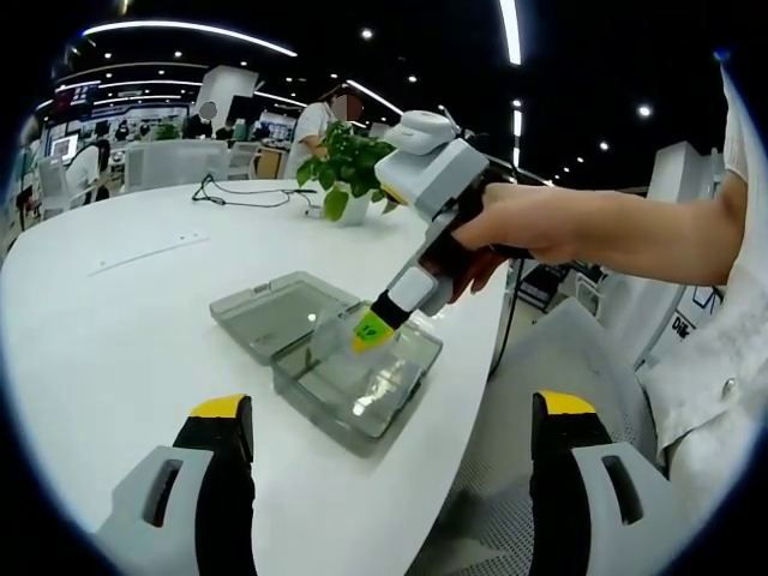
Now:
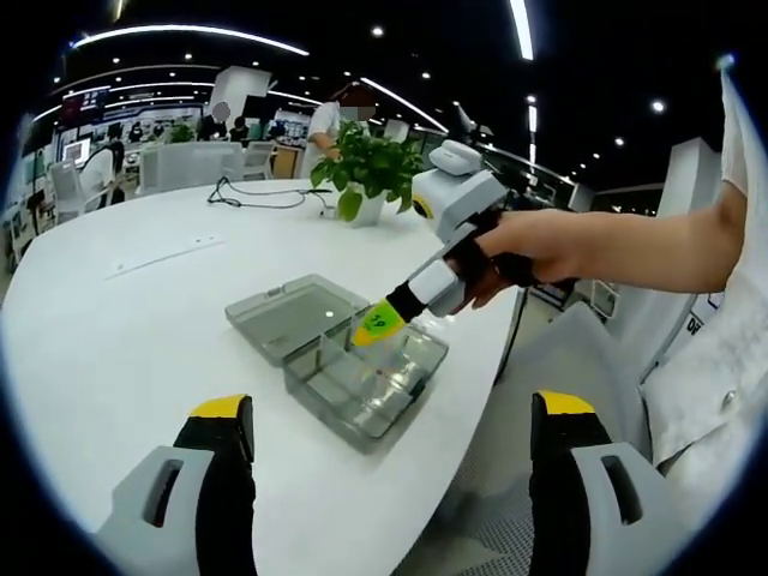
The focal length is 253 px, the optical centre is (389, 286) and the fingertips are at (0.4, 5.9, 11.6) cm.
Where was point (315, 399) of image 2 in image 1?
[306, 398]
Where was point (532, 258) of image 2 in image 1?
[522, 247]
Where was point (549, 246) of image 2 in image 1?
[541, 232]
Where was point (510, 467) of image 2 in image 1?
[507, 466]
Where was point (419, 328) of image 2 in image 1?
[411, 325]
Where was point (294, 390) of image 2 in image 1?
[284, 390]
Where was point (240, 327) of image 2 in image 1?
[225, 324]
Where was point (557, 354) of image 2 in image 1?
[550, 349]
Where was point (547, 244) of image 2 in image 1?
[540, 229]
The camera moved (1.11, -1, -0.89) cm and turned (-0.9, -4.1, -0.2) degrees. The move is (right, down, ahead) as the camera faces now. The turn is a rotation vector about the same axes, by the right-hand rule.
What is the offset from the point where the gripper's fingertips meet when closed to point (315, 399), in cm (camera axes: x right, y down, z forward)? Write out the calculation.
In image 1: (306, 398)
Lens distortion: large, but it mostly cancels out here
With the camera's turn undone = (306, 398) rotated by (0.9, 4.1, 0.2) degrees = (326, 391)
Disparity in x = 326 − 315 = 11 px
Pixels from centre = 326 − 389 = -63 px
Depth = (focal length × move right − pixels from centre × move ahead) / disparity = (253 × 1.11 − (-63) × (-0.89)) / 11 = (280.83 − 56.07) / 11 = 224.76 / 11 = 20.4 cm
Right of the camera ≈ -6.7 cm
Down from the camera ≈ 10.1 cm
Offset = (right, down, depth) − fingertips = (-6.7, 10.1, 20.4) − (0.4, 5.9, 11.6) = (-7.1, 4.2, 8.8) cm
Between the fingers? no
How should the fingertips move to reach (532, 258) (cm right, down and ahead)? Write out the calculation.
In image 1: (522, 247)
Lens distortion: large, but it mostly cancels out here
With the camera's turn undone = (522, 247) rotated by (0.9, 4.1, 0.2) degrees = (547, 242)
Disparity in y = 242 − 258 = -16 px
Pixels from centre = 242 − 286 = -44 px
Depth = (focal length × move down − pixels from centre × move ahead) / disparity = (253 × (-1) − (-44) × (-0.89)) / (-16) = (-253 − 39.16) / (-16) = -292.16 / (-16) = 18.3 cm
Right of the camera ≈ 11.7 cm
Down from the camera ≈ -2.3 cm
Offset = (right, down, depth) − fingertips = (11.7, -2.3, 18.3) − (0.4, 5.9, 11.6) = (11.3, -8.2, 6.7) cm
Between the fingers? no
